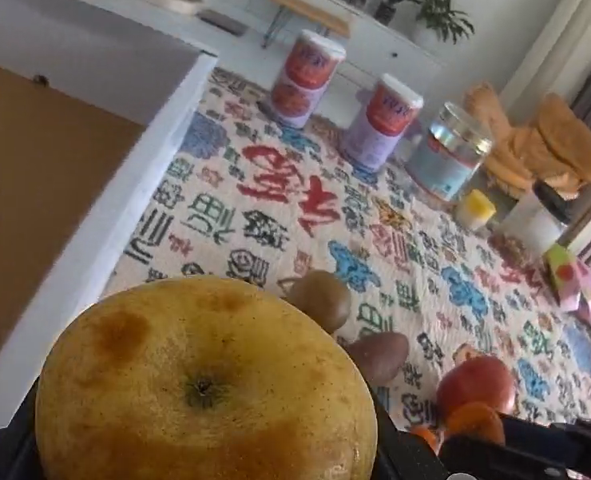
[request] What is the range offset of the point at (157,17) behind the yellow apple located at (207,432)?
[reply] 7.2 feet
